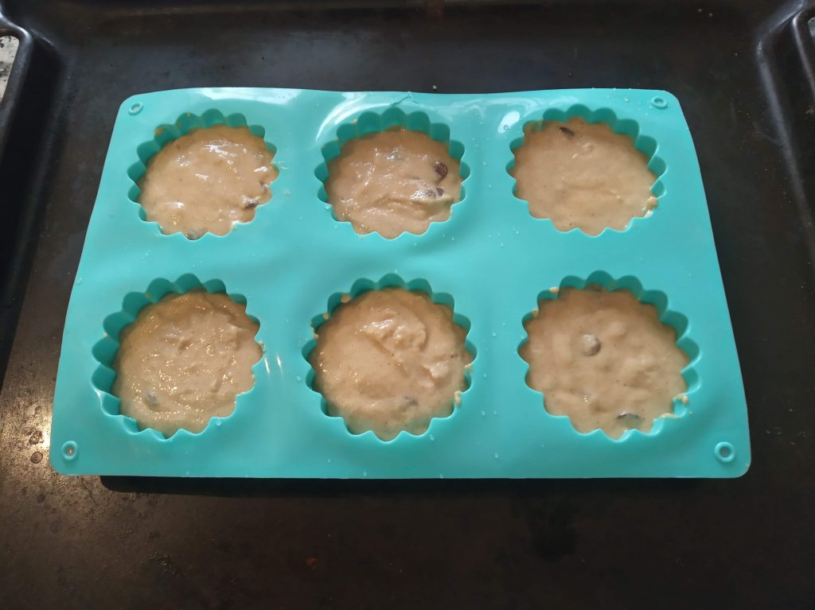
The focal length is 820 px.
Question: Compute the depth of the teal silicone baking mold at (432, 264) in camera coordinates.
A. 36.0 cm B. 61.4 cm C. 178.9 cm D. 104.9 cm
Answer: A

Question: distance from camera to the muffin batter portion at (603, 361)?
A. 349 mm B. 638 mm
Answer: A

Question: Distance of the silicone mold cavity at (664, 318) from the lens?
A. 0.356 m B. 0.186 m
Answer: A

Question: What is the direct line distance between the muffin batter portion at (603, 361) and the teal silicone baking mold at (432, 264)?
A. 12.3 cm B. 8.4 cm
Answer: B

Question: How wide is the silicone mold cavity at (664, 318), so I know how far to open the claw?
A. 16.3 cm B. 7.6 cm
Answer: B

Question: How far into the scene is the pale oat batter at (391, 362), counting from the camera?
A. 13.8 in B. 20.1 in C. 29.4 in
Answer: A

